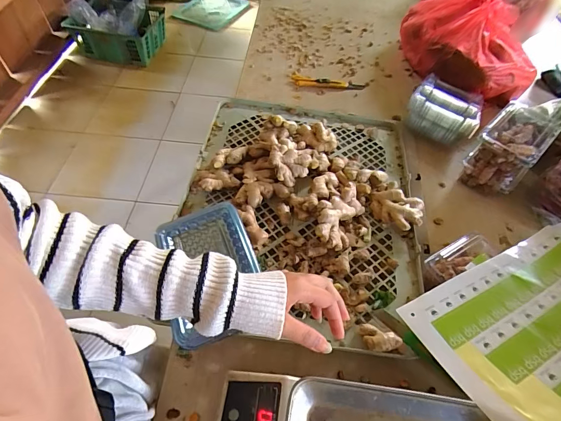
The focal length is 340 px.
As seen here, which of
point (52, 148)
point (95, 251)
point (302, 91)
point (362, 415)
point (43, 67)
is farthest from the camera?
point (43, 67)

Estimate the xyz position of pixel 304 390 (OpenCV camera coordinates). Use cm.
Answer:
(2.5, 19.1, 35.8)

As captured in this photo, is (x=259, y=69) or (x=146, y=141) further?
(x=146, y=141)

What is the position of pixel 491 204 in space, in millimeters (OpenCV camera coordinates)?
(411, -13, 657)

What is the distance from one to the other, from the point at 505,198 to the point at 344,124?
0.35 meters

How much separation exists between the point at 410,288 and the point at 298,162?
27.1 centimetres

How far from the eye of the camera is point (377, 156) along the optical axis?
2.230 feet

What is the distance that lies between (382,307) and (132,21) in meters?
2.02

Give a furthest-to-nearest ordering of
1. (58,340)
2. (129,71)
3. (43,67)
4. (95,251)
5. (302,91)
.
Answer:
(129,71)
(43,67)
(302,91)
(95,251)
(58,340)

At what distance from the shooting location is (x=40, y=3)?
5.505ft

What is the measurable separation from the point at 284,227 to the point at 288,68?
48.8 centimetres

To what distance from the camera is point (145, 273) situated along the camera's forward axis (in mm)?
312

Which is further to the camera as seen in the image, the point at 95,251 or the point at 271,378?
the point at 271,378

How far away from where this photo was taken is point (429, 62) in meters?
0.83

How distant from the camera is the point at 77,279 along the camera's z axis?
0.30 metres

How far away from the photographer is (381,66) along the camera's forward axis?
34.80 inches

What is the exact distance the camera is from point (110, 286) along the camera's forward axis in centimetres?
31.4

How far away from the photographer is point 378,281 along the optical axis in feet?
1.68

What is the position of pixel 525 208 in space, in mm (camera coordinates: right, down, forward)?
(466, -4, 641)

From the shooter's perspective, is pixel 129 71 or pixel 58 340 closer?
pixel 58 340

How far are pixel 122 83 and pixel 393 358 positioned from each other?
1.97m

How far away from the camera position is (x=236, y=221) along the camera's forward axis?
510 mm

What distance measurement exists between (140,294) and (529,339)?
44.8 cm
